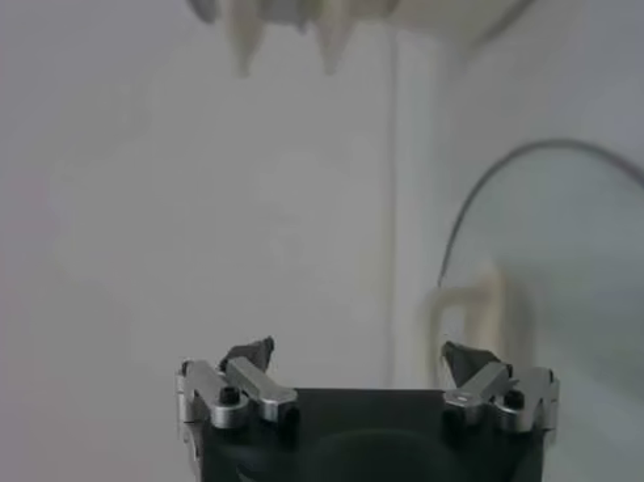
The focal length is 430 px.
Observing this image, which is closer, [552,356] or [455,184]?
[552,356]

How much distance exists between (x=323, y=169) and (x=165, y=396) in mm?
366

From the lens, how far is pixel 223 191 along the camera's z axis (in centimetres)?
58.7

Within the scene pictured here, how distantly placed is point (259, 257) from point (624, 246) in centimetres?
44.9

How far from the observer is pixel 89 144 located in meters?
0.57

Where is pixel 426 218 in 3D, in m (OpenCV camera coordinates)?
(0.116, -0.025, 0.475)

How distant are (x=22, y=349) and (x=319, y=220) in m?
0.41

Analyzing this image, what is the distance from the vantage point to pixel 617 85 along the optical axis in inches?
8.32

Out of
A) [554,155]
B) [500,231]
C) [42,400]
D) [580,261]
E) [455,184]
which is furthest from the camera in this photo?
[42,400]

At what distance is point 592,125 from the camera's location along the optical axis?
0.23 m

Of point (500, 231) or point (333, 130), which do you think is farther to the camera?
point (333, 130)

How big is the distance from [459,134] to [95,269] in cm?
46.9

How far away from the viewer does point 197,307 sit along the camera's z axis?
0.58m

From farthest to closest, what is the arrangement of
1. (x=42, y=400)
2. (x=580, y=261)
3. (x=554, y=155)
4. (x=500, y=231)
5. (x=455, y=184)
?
(x=42, y=400)
(x=455, y=184)
(x=500, y=231)
(x=554, y=155)
(x=580, y=261)

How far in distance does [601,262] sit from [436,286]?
23.3 centimetres

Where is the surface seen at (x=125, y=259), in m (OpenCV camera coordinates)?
(-0.253, 0.025, 0.569)

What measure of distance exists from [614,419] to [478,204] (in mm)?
194

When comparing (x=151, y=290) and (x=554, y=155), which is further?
(x=151, y=290)

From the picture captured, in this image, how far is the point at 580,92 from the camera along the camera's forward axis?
0.778 feet

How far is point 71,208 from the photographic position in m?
0.56

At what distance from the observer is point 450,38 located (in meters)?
0.31

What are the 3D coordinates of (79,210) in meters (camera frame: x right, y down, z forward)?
(-0.310, -0.039, 0.566)

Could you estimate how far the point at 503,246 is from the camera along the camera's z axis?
0.32 m
